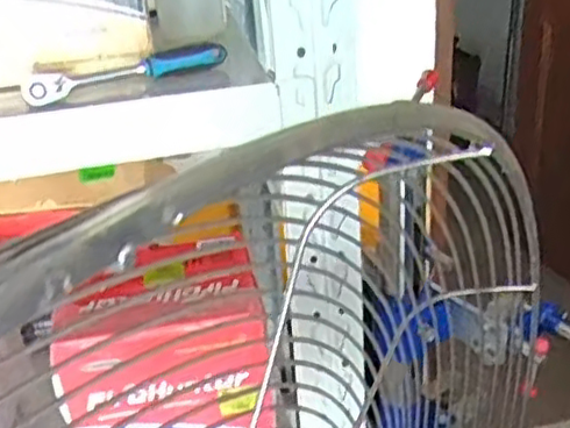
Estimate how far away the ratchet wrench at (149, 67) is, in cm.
70.3
